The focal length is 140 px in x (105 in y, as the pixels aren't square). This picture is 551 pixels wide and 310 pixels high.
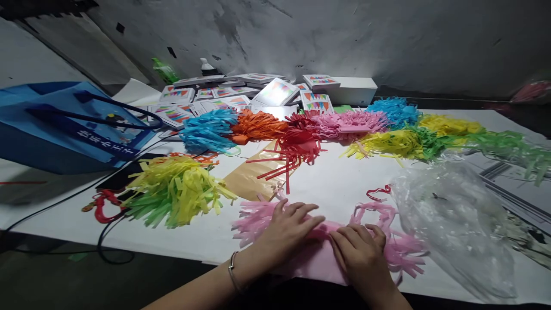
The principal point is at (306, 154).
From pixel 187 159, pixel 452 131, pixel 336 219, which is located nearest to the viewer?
pixel 336 219

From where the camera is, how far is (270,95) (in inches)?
26.64

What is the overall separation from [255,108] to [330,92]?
16.72 inches

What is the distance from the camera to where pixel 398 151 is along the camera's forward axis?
49.7 cm

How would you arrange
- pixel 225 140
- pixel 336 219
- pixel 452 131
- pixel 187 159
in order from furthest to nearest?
pixel 452 131
pixel 225 140
pixel 187 159
pixel 336 219

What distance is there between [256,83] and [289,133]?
1.549 ft

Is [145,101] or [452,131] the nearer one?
[452,131]

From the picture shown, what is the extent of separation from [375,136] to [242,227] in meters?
0.530

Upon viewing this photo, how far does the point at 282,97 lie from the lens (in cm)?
68.8

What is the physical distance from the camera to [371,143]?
50.5 cm

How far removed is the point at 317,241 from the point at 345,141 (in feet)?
1.380

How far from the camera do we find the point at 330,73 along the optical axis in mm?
848

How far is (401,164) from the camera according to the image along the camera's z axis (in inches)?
17.96

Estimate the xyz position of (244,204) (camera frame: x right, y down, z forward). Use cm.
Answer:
(-15.9, 16.9, 34.8)

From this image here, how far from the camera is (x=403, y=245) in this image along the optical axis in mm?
266

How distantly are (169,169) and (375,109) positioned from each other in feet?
2.676

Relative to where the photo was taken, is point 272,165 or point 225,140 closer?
point 272,165

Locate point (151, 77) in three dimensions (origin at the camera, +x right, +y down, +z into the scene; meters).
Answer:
(-1.144, -0.744, 1.001)

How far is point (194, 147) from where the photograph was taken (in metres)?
0.477

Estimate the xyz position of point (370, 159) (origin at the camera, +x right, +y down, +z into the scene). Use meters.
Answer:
(0.221, 0.025, 0.473)

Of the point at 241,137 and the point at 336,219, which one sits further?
the point at 241,137

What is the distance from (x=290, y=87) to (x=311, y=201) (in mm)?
712

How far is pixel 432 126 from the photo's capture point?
0.601m
